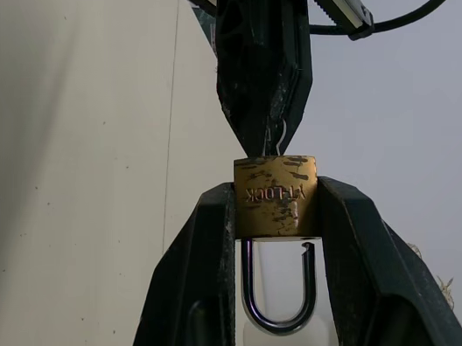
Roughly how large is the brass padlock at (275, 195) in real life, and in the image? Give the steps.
True span ≈ 2.2 cm
Endpoints: (274, 156), (278, 239)
Span in pixels = sqrt((278 - 274)^2 + (239 - 156)^2) = 83 px
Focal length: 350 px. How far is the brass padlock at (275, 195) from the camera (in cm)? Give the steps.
Depth = focal length * true span / span in pixels = 350 * 2.2 / 83 = 9.3 cm
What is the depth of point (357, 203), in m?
0.078
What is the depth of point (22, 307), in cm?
18.7
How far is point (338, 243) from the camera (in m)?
0.078
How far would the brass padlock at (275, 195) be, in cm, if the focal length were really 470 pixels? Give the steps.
Depth = focal length * true span / span in pixels = 470 * 2.2 / 83 = 12.5 cm
